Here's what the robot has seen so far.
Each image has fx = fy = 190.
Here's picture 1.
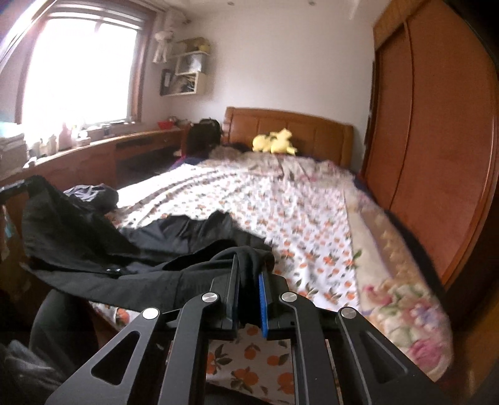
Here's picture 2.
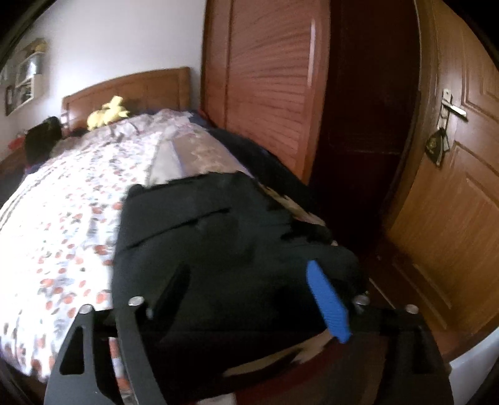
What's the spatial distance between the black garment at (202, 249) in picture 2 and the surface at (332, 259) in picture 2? Around 11.2 cm, point to point.
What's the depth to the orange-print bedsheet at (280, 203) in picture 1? That's 94.7 cm.
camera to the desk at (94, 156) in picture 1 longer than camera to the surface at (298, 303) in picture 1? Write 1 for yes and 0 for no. 1
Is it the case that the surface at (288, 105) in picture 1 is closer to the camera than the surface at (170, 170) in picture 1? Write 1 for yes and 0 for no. 0
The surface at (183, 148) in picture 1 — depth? Somewhere near 155.4 cm.
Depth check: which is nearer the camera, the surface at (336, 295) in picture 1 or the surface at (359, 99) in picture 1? The surface at (336, 295) in picture 1, it seems.
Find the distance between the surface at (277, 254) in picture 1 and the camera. Maybe 58.0 cm.
